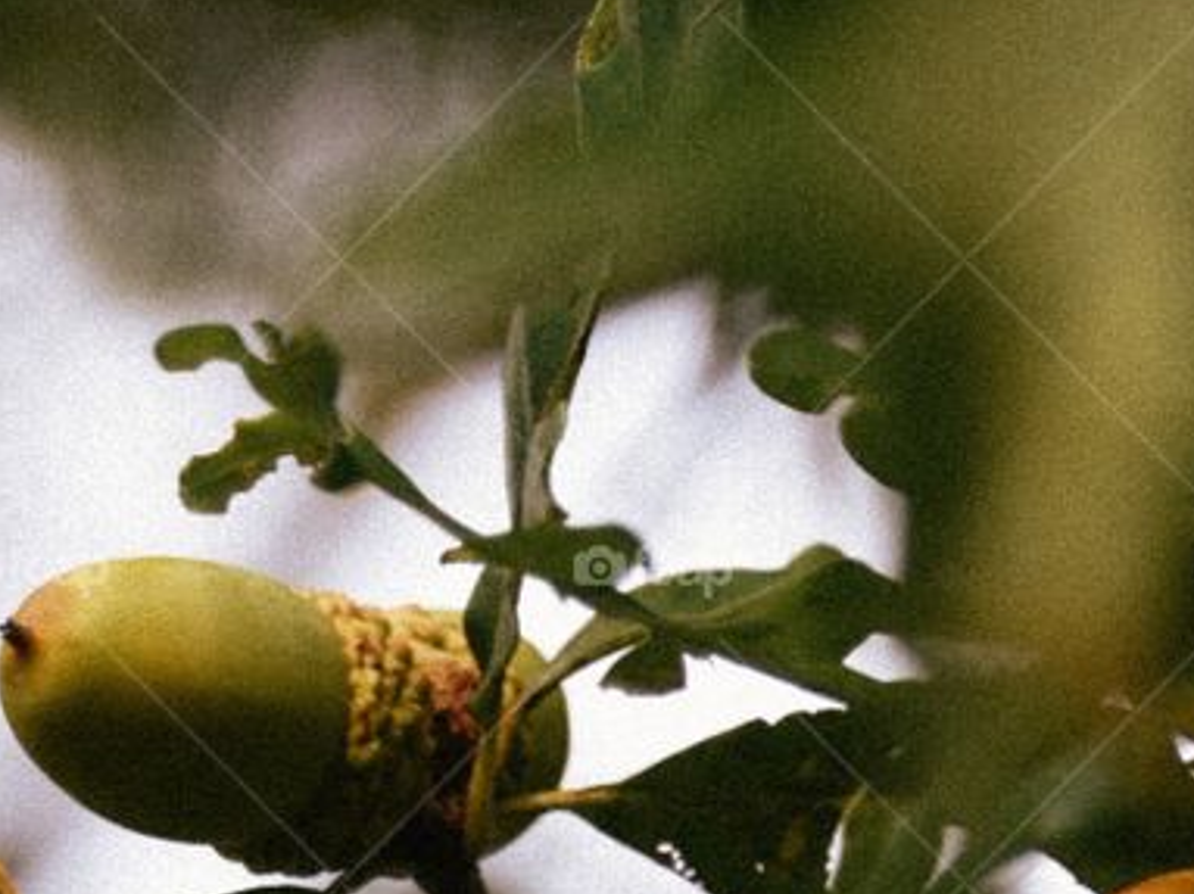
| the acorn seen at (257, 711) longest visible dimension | 2.7 centimeters |
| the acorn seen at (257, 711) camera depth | 30.0 centimeters |
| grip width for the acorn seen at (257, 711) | 1.3 centimeters |
